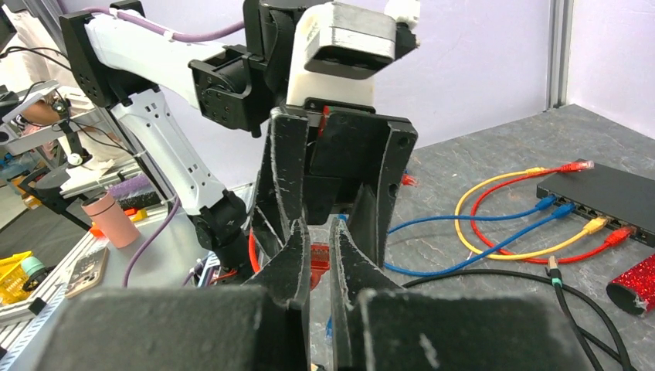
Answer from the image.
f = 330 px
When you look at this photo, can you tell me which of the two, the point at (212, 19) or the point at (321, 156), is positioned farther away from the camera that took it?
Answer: the point at (212, 19)
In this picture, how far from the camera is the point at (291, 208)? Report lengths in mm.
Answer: 200 millimeters
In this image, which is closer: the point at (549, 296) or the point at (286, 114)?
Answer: the point at (286, 114)
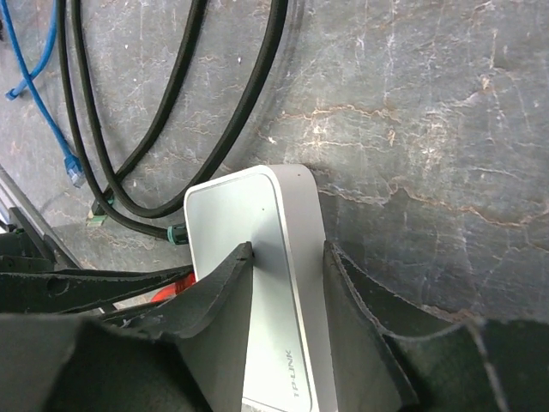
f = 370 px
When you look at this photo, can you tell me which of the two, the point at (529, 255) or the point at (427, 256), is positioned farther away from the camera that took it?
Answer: the point at (427, 256)
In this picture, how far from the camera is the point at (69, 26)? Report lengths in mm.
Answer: 339 millimeters
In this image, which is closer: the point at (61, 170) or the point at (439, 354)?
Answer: the point at (439, 354)
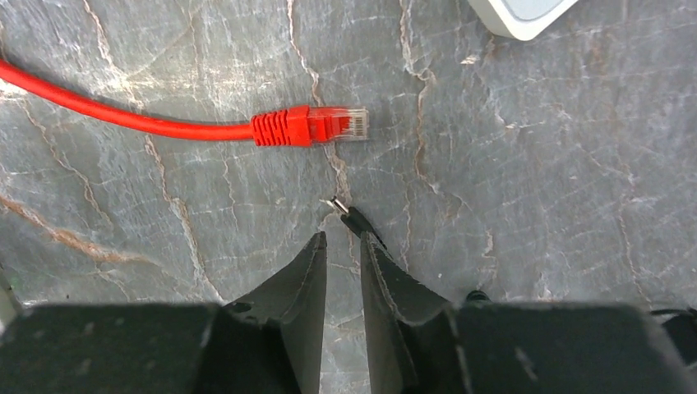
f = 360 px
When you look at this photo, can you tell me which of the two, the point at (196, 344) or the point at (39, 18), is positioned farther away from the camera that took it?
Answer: the point at (39, 18)
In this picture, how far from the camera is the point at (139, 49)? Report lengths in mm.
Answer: 125 millimeters
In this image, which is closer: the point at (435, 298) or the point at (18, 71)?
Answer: the point at (435, 298)
